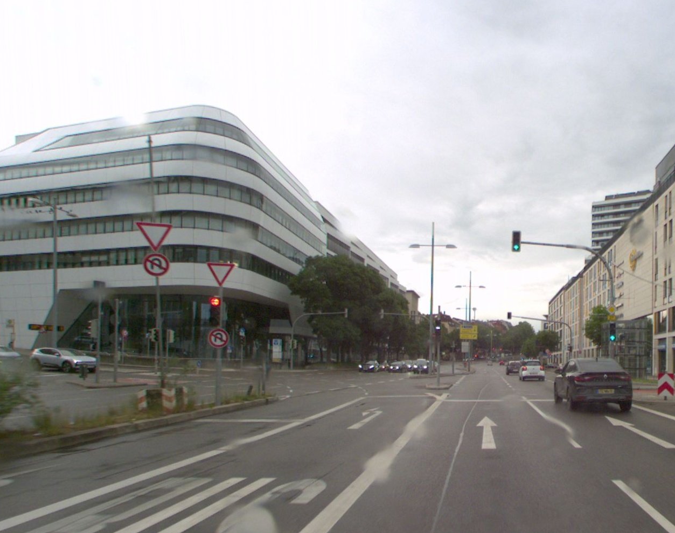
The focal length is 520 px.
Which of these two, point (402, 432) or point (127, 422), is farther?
point (127, 422)

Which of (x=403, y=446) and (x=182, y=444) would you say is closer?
(x=403, y=446)

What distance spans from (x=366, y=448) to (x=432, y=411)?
6.21 metres

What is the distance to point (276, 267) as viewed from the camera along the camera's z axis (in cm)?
7334

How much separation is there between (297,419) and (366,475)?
284 inches

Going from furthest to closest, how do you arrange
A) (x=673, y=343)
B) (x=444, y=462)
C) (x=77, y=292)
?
1. (x=77, y=292)
2. (x=673, y=343)
3. (x=444, y=462)

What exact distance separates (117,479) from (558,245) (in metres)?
22.6

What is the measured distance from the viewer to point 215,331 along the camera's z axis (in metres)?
17.5

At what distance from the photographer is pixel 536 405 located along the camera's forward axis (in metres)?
15.5

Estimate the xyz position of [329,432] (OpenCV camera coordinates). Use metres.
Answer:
(-0.12, 3.47, 11.17)

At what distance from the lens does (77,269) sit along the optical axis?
7021 cm

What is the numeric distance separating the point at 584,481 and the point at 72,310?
77.2 meters

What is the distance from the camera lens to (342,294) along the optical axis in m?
79.7

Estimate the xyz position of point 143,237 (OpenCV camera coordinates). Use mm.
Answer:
(-4548, -569, 15148)

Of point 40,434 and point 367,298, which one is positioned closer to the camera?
point 40,434

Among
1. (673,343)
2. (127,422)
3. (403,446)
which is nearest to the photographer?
(403,446)

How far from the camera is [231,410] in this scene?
55.3 ft

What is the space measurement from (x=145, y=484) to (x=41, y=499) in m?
1.03

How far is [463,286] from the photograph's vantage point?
2946 inches

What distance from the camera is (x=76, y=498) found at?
654cm

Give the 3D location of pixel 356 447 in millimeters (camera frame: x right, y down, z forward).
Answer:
(349, 3172, 9256)

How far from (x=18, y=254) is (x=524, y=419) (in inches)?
2950

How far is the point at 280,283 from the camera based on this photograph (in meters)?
74.4
